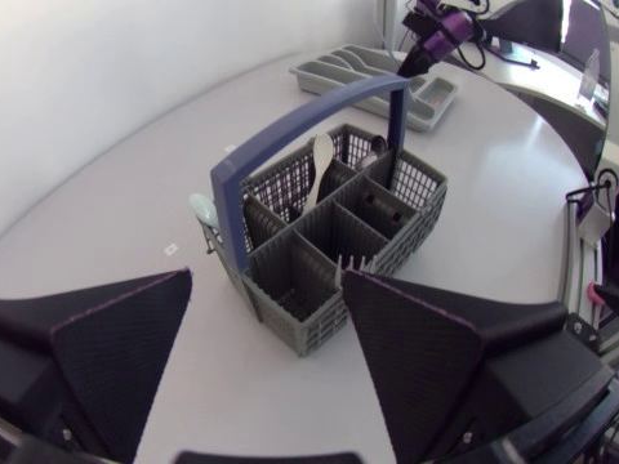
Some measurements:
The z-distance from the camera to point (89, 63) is 0.402 metres.
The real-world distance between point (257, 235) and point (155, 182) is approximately 0.281 metres.
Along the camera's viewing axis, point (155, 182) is 0.462 metres out.
